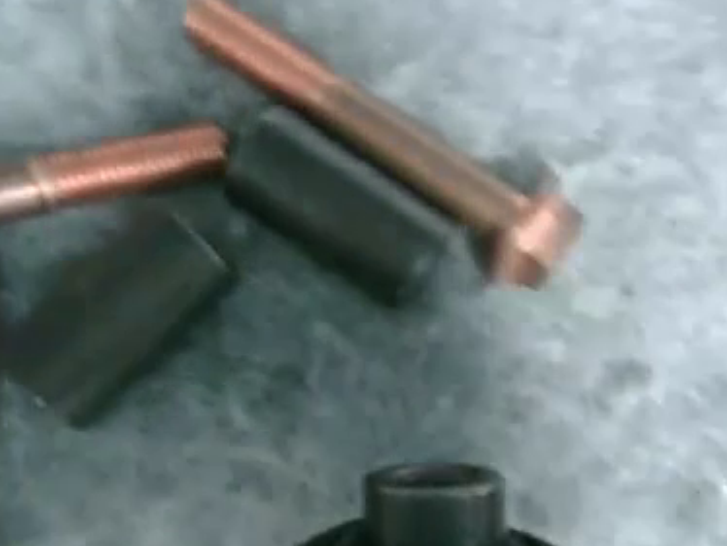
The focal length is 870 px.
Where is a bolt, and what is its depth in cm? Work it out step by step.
Pixel: (533, 230)
Opposite edges: (249, 15), (561, 259)
Apparent size = √((561 − 249)² + (259 − 15)²) = 396 px
True size ≈ 6.6 cm
Distance from the camera = focal length × true size ÷ apparent size = 870 × 6.6 ÷ 396 = 14.5 cm
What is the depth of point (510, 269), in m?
0.142
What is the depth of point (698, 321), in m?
0.156
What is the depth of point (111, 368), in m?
0.131
